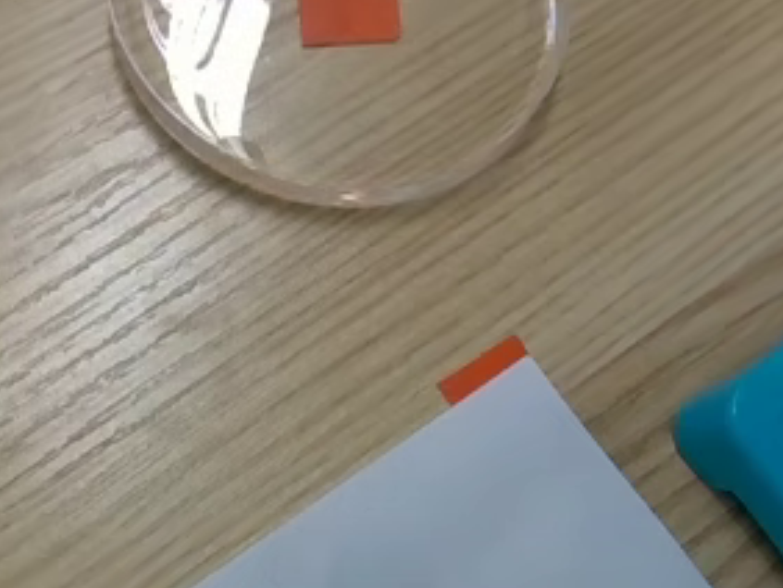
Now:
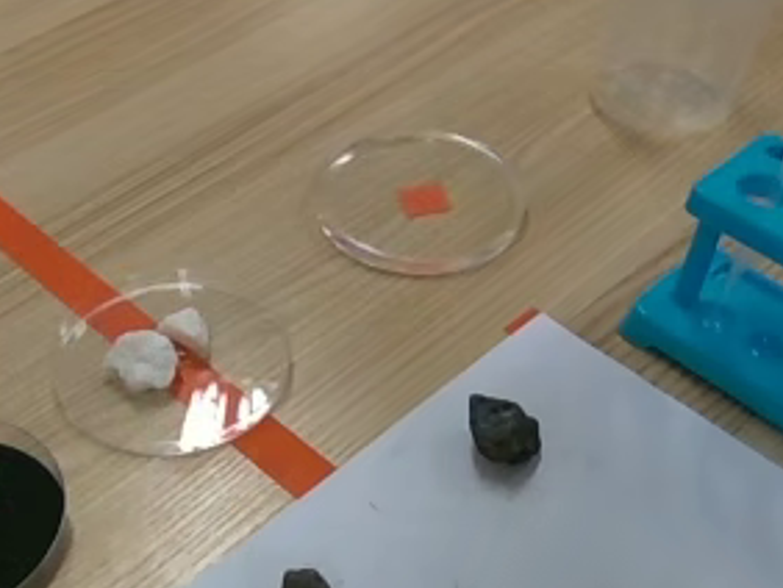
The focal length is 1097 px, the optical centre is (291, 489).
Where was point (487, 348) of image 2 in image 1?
[396, 431]
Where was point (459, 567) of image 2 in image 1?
out of view
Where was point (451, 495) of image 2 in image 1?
out of view
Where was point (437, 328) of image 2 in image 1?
[302, 357]
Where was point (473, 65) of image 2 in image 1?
out of view
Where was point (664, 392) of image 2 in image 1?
out of view
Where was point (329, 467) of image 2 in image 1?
out of view
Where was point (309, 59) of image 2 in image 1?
out of view
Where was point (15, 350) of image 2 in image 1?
out of view
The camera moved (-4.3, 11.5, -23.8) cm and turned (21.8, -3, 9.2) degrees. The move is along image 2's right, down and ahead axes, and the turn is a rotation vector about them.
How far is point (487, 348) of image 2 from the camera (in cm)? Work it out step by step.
In image 1: (396, 431)
Lens distortion: small
Corrected for the turn = (396, 431) rotated by (-21.8, 3, -9.2) degrees = (486, 839)
Disparity in y = 839 − 348 = 491 px
Pixels from centre = 839 − 489 = 350 px
Depth = (focal length × move down − pixels from centre × move ahead) ÷ disparity = (1097 × 11.5 − 350 × (-23.8)) ÷ 491 = (12615.5 − (-8330)) ÷ 491 = 20945.5 ÷ 491 = 42.7 cm
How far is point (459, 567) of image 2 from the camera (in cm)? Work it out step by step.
In image 1: out of view, so can't triangulate
Estimated depth ≈ 36.5 cm
